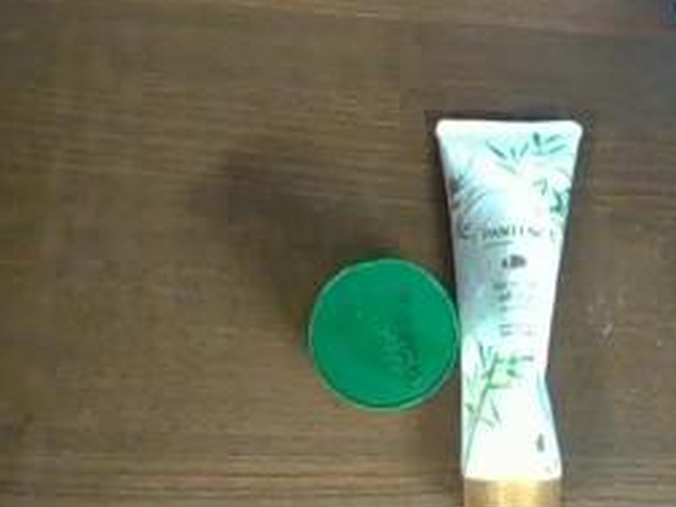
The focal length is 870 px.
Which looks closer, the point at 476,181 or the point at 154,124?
the point at 476,181

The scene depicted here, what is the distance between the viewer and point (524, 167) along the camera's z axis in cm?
44.4

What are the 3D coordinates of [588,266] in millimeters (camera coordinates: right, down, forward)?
(137, 7, 466)

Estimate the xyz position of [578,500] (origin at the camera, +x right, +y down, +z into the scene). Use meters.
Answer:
(0.126, 0.129, 0.451)

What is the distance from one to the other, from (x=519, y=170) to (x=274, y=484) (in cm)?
20.5

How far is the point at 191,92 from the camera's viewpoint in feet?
1.585

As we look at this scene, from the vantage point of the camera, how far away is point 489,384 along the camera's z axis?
41.7cm

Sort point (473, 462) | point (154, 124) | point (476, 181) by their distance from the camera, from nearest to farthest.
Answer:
1. point (473, 462)
2. point (476, 181)
3. point (154, 124)

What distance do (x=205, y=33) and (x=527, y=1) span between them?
0.182m

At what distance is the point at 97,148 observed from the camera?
0.480 meters

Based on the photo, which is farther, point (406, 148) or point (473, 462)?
point (406, 148)

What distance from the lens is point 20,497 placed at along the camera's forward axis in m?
0.457

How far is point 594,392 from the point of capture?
1.503 ft

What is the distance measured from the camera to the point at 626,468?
45.3 cm

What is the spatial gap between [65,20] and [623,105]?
31.4cm

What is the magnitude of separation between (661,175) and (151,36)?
0.963 ft

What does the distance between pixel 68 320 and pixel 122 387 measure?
0.045m

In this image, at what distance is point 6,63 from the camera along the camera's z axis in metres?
0.487

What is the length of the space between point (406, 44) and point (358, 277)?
166mm

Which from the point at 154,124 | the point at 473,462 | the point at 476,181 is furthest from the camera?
the point at 154,124

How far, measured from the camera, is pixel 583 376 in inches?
18.08

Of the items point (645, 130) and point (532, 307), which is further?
point (645, 130)

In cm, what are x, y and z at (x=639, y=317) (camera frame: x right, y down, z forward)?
(16.4, 3.5, 46.2)
